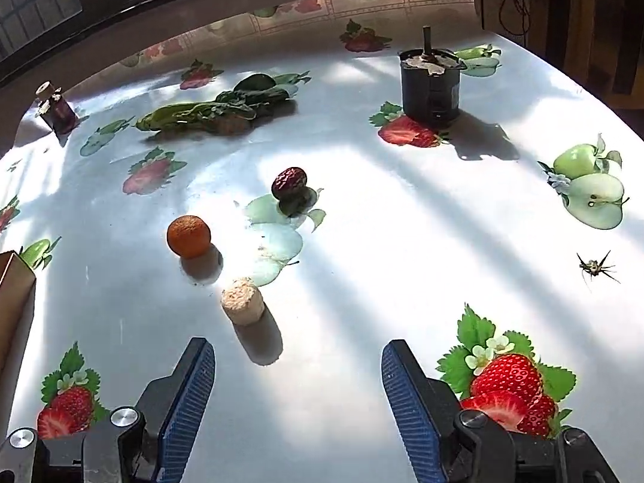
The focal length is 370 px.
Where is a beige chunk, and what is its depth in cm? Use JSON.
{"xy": [241, 300], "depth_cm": 20.3}
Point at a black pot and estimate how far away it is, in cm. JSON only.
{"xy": [430, 85], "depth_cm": 29.1}
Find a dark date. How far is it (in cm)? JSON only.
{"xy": [289, 182], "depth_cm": 27.4}
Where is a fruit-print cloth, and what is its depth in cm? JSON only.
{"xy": [361, 255], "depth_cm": 23.4}
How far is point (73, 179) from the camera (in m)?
0.403
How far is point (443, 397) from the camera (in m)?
0.085
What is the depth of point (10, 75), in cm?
104.8
